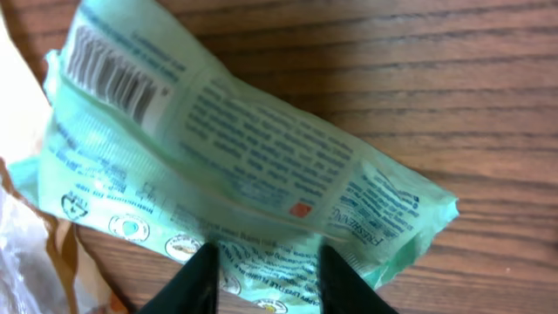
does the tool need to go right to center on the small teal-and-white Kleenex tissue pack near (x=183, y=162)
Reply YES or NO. NO
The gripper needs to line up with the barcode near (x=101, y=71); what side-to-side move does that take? Roughly 4.6 cm left.
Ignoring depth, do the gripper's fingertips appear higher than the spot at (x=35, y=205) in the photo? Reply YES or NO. NO.
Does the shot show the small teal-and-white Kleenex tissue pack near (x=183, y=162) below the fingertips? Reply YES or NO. NO.
